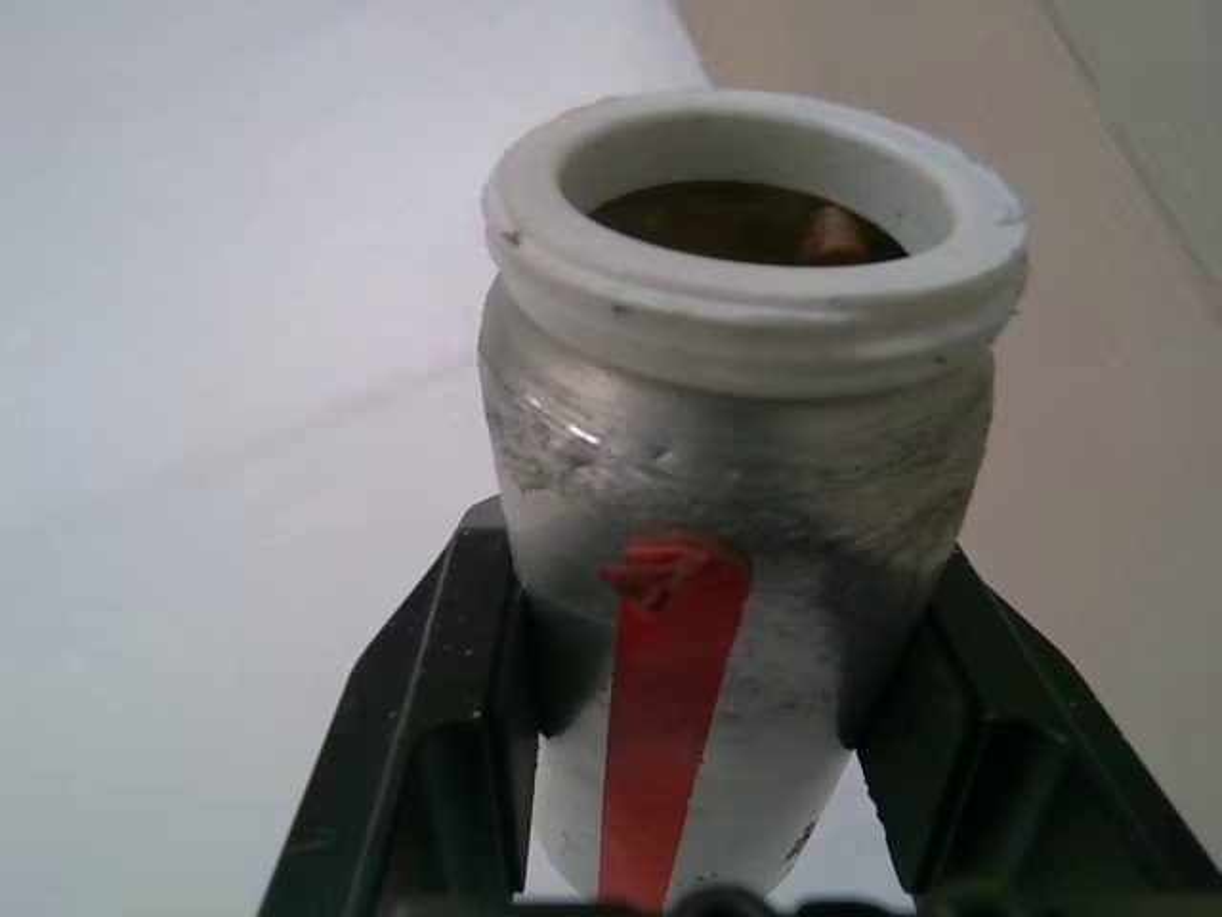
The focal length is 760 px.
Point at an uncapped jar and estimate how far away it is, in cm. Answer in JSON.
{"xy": [734, 478], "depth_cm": 5.5}
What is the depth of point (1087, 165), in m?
0.228
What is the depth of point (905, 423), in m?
0.055
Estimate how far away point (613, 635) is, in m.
0.064
